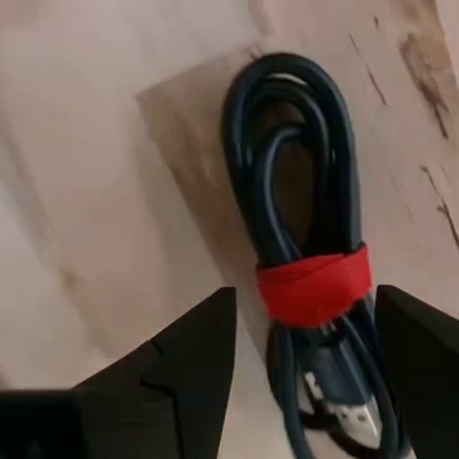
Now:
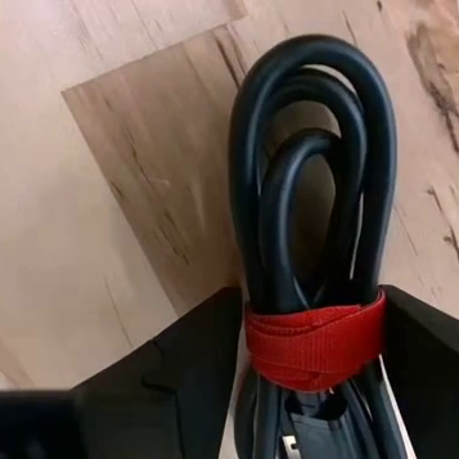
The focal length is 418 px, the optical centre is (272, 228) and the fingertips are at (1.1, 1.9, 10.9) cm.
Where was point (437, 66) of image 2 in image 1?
[425, 66]
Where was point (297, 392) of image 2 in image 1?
[303, 329]
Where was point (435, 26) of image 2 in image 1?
[422, 35]
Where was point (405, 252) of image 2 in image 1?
[403, 220]
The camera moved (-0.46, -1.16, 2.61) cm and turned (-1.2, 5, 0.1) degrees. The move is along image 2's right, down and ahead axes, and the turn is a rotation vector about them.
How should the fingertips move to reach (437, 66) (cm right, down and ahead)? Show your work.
In image 1: (425, 66)
Lens distortion: small
Corrected for the turn = (425, 66) rotated by (1.2, -5, -0.1) degrees = (386, 60)
Disparity in x = 386 − 437 = -51 px
Pixels from centre = 386 − 272 = 114 px
Depth = (focal length × move right − pixels from centre × move ahead) ÷ disparity = (418 × (-0.46) − 114 × 2.61) ÷ (-51) = (-192.28 − 297.54) ÷ (-51) = -489.82 ÷ (-51) = 9.6 cm
Right of the camera = (x − centre x) × depth ÷ focal length = (437 − 272) × 9.6 ÷ 418 = 3.8 cm
Down from the camera = (y − centre y) × depth ÷ focal length = (66 − 228) × 9.6 ÷ 418 = -3.7 cm
From the fingertips = (right, down, depth) − fingertips = (3.8, -3.7, 9.6) − (1.1, 1.9, 10.9) = (2.7, -5.6, -1.3) cm
Is that point where the fingertips would close? no
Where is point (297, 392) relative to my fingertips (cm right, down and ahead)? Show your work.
In image 1: (303, 329)
Lens distortion: small
Corrected for the turn = (303, 329) rotated by (1.2, -5, -0.1) degrees = (267, 319)
Disparity in y = 319 − 392 = -73 px
Pixels from centre = 319 − 228 = 91 px
Depth = (focal length × move down − pixels from centre × move ahead) ÷ disparity = (418 × (-1.16) − 91 × 2.61) ÷ (-73) = (-484.88 − 237.51) ÷ (-73) = -722.39 ÷ (-73) = 9.9 cm
Right of the camera = (x − centre x) × depth ÷ focal length = (297 − 272) × 9.9 ÷ 418 = 0.6 cm
Down from the camera = (y − centre y) × depth ÷ focal length = (392 − 228) × 9.9 ÷ 418 = 3.9 cm
From the fingertips = (right, down, depth) − fingertips = (0.6, 3.9, 9.9) − (1.1, 1.9, 10.9) = (-0.5, 2.0, -1.0) cm
Is that point where the fingertips would close? maybe
